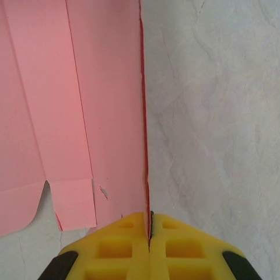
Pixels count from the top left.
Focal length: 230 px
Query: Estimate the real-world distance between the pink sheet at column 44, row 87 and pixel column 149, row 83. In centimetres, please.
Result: 11.0 cm
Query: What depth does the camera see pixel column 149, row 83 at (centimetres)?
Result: 25.6 cm
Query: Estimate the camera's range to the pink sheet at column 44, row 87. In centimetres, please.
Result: 20.7 cm
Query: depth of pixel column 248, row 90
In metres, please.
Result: 0.320 m
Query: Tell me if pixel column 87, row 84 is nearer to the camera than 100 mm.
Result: nope
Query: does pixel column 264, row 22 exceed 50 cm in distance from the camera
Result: nope
